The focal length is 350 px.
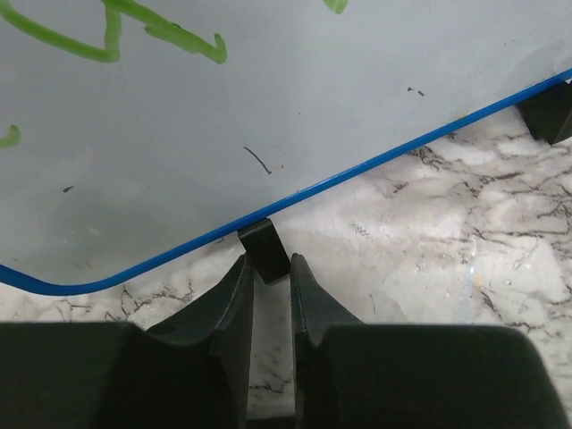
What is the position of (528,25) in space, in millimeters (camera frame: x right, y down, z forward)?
(81, -65, 117)

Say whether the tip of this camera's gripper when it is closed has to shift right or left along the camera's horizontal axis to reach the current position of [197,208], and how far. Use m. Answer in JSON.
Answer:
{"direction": "left", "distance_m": 0.024}

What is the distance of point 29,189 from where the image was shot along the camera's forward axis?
0.299 feet

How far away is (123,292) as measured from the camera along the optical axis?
0.150 meters

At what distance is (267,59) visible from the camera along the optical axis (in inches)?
3.52

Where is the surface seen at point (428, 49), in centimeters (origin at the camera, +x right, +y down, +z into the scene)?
(4.3, -5.2, 10.7)

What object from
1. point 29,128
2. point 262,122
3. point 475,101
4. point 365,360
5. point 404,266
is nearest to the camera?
point 365,360

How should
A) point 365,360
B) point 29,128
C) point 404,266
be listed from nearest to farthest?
point 365,360
point 29,128
point 404,266

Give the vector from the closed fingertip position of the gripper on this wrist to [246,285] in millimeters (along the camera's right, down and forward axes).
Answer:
(-6, 2, -41)

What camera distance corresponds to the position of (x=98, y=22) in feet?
0.232

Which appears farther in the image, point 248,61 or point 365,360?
point 248,61

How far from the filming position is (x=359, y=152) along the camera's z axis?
0.131 metres

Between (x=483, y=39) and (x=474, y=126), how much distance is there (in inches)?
2.31

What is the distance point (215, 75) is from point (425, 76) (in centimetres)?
7.0

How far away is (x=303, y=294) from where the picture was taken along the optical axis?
3.90 inches

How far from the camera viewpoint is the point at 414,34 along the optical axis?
0.331 feet

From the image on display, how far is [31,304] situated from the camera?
0.148 meters

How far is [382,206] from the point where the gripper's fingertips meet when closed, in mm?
56

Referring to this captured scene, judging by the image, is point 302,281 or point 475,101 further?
point 475,101

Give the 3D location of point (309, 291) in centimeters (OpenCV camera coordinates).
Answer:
(0.6, 2.1, 10.2)

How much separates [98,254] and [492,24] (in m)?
0.149

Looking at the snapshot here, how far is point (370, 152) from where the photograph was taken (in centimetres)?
13.4

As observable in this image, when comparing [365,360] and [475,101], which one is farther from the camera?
[475,101]

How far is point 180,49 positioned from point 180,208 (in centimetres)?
5.1

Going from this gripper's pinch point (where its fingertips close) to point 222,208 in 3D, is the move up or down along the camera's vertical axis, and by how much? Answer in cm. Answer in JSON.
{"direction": "up", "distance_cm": 2.2}

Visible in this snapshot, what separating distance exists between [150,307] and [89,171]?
0.075 metres

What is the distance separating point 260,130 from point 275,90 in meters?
0.013
